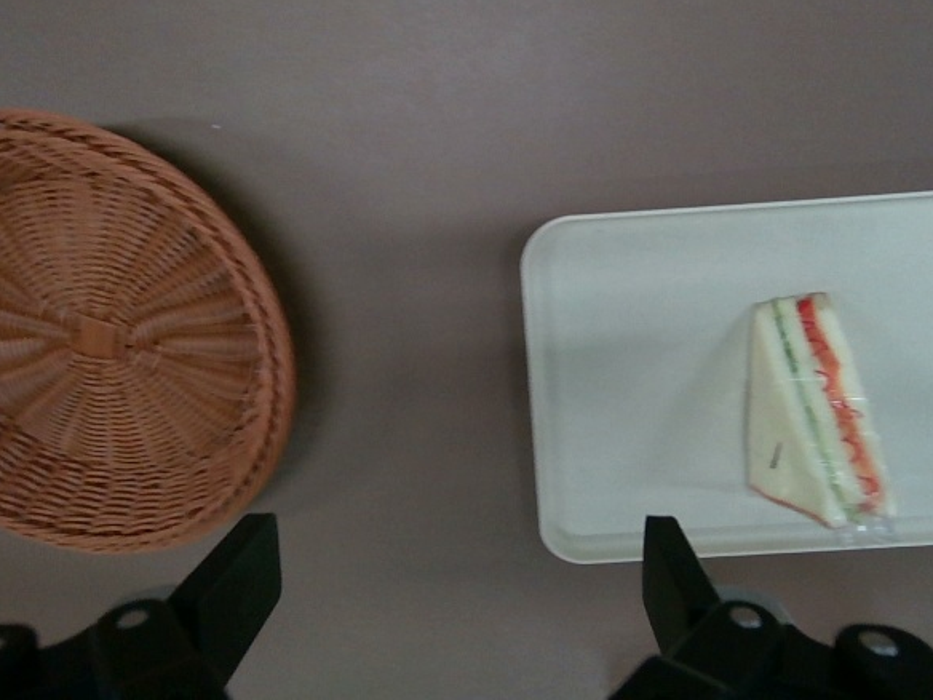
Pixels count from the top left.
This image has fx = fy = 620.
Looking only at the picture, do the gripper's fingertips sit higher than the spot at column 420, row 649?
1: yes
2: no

1

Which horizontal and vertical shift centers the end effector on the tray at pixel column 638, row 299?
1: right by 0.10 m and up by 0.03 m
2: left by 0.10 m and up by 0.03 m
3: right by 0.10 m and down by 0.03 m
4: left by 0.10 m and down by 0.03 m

1

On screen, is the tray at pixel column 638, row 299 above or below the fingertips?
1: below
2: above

2

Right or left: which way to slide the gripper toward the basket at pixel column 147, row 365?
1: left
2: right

1

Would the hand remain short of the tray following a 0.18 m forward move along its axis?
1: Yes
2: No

1

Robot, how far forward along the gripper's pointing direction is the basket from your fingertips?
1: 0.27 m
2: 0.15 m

1

